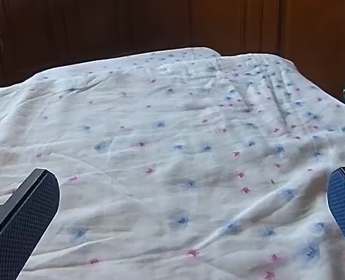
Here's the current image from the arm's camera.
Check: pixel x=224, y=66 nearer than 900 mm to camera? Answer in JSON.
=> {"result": true}
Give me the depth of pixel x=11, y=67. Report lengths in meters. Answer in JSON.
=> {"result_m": 1.393}
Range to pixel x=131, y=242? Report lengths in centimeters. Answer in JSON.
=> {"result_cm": 22.9}
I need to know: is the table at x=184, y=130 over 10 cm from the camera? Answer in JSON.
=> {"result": true}
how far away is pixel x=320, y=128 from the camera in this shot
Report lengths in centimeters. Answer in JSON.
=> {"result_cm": 32.0}
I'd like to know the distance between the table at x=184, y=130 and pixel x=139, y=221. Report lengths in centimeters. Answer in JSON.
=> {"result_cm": 12.4}
